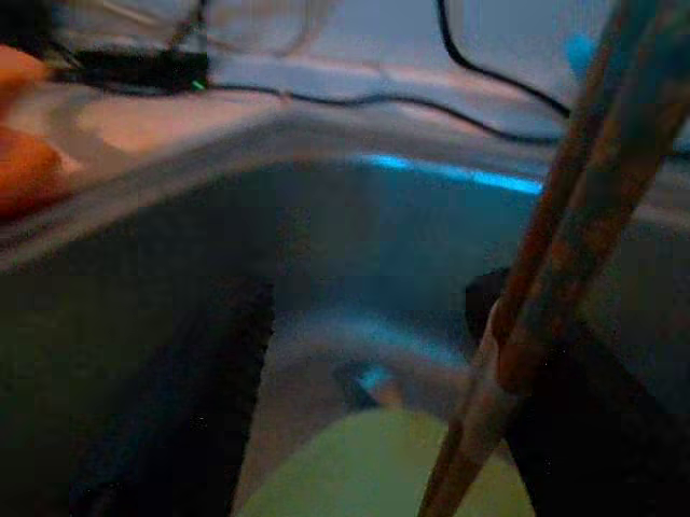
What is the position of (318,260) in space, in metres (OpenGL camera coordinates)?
(-0.021, -0.003, -0.344)

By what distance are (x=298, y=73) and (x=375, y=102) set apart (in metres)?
0.09

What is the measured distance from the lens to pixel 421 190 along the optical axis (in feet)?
1.02

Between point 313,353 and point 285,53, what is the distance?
0.29 meters

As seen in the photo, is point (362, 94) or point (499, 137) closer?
point (499, 137)

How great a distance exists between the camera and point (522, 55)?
1.042 ft

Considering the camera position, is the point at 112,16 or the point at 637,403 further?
the point at 112,16

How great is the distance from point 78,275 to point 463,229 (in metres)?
0.24

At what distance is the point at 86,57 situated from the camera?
1.522 feet

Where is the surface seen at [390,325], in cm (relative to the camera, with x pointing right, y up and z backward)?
(3.8, -5.8, -36.0)

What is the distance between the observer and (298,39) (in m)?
0.42

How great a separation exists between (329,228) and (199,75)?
0.834ft

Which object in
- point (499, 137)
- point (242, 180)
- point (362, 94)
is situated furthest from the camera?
point (362, 94)

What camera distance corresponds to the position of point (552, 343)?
6.7 cm

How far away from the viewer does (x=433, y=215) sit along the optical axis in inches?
12.35

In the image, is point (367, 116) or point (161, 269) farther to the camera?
point (367, 116)

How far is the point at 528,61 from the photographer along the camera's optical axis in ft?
1.04

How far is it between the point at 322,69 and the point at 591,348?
0.40 meters

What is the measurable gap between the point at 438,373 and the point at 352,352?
72 mm

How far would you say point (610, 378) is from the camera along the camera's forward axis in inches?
2.58

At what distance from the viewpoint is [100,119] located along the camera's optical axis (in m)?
0.36

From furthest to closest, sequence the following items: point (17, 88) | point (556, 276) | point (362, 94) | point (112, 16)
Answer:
point (112, 16), point (362, 94), point (17, 88), point (556, 276)

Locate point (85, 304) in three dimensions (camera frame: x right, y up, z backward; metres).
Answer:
(-0.134, -0.025, -0.222)
